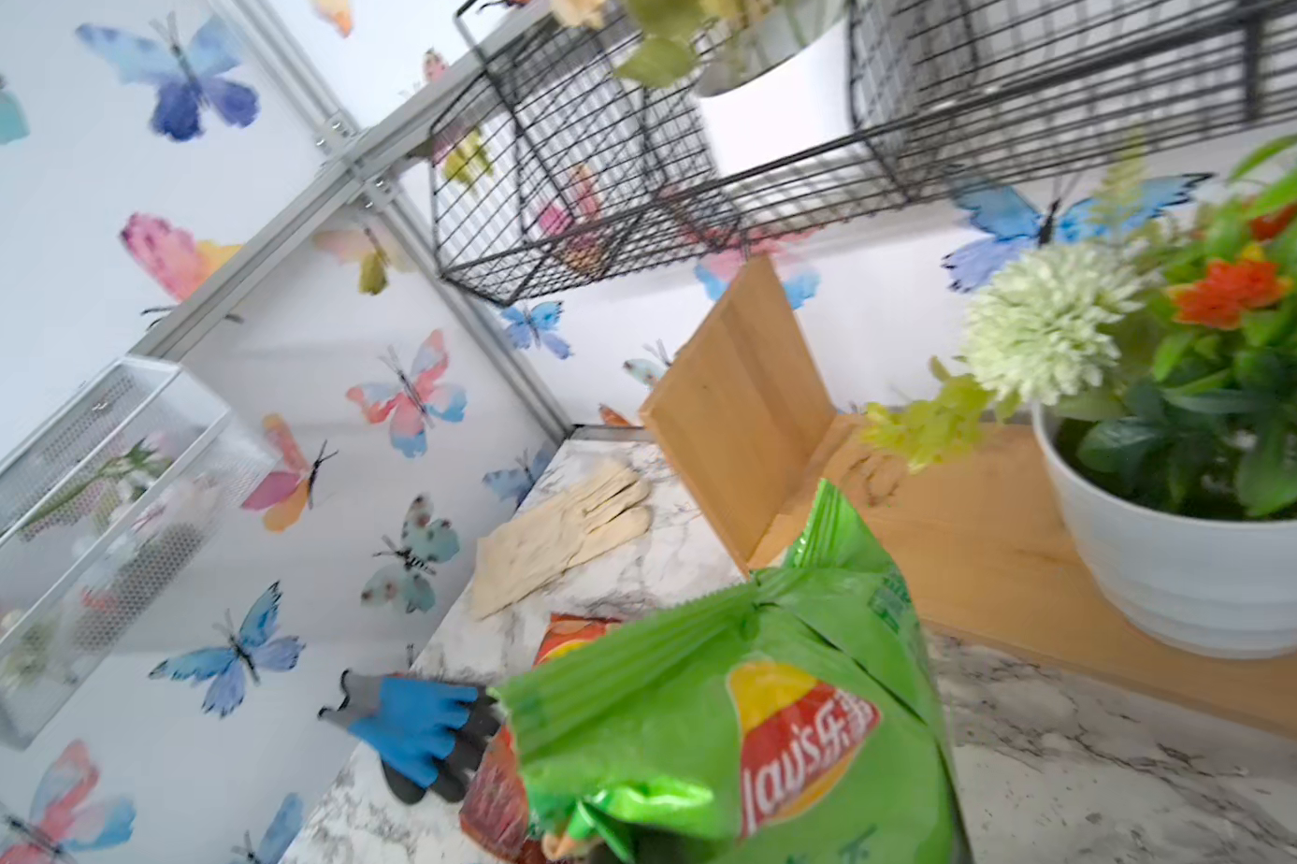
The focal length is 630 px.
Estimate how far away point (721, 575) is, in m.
0.570
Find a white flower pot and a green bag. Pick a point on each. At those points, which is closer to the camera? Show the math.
White flower pot: at (766, 119), depth ≈ 27.7 cm
Green bag: at (741, 723), depth ≈ 9.2 cm
Depths: 9.2 < 27.7
Closer to the camera: green bag
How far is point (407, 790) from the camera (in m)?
0.604
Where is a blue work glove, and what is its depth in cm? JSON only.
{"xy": [404, 714], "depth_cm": 65.1}
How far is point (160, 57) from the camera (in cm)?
58.6
